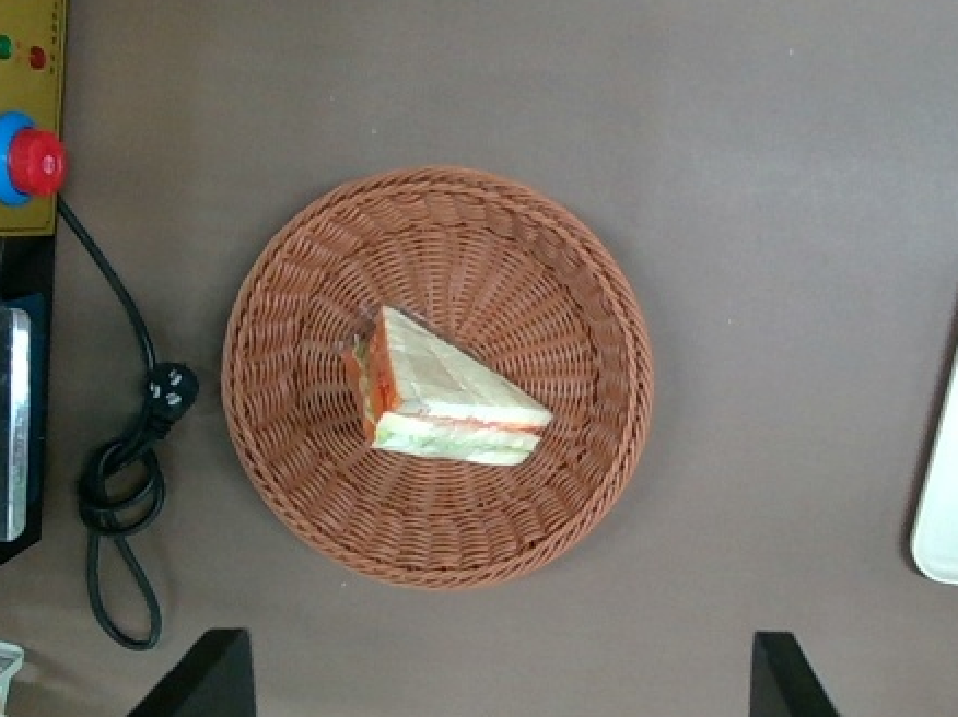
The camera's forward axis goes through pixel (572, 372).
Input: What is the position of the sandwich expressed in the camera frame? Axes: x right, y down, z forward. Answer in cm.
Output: (-8.3, 1.5, 52.5)
